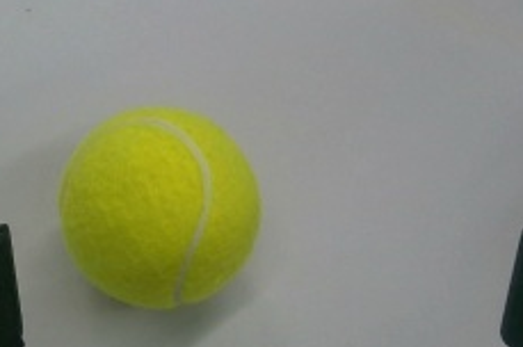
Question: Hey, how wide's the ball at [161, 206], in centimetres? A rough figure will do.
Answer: 6 centimetres

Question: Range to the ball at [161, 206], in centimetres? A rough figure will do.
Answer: 14 centimetres

